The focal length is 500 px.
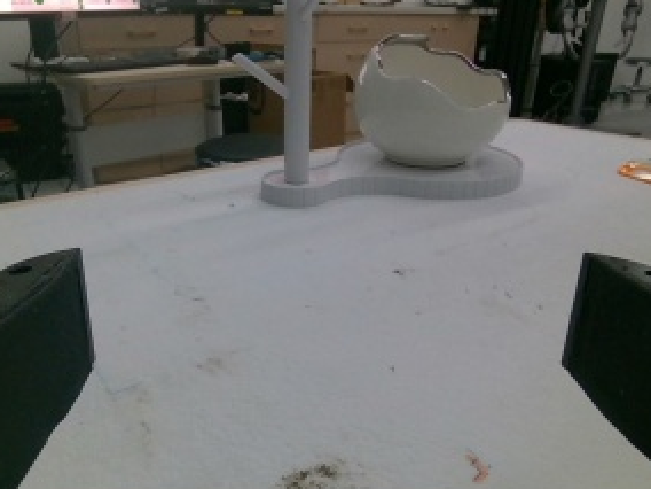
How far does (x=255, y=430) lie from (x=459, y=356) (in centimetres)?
9.8

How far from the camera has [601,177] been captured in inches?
19.07

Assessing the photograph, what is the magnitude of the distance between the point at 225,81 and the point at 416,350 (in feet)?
6.476

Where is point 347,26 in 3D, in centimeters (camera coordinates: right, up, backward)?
(11.6, 123.8, -284.3)

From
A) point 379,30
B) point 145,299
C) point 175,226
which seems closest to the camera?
point 145,299

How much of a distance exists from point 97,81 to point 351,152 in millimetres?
1091

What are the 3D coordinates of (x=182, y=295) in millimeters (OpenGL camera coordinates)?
(-79, -28, -266)

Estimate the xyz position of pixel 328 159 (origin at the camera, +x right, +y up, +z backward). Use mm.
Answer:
(2, 81, -476)

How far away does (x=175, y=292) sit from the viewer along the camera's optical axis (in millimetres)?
267

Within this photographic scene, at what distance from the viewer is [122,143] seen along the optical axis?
6.073 ft

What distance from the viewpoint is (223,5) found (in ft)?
6.110

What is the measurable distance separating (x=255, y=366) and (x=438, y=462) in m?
0.083

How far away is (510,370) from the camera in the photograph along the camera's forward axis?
8.64 inches

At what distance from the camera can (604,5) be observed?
313.1cm

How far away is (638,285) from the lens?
8.3 cm

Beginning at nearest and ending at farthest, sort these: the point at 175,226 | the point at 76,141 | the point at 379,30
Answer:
1. the point at 175,226
2. the point at 76,141
3. the point at 379,30

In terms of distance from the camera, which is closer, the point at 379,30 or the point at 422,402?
the point at 422,402

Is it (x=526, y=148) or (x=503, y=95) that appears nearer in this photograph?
(x=503, y=95)

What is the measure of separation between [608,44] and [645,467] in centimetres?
456.5

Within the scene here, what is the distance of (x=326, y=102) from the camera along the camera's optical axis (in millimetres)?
2361

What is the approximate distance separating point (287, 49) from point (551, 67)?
3.718 m

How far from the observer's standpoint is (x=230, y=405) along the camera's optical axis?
19.2cm

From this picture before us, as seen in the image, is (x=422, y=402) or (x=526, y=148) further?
(x=526, y=148)
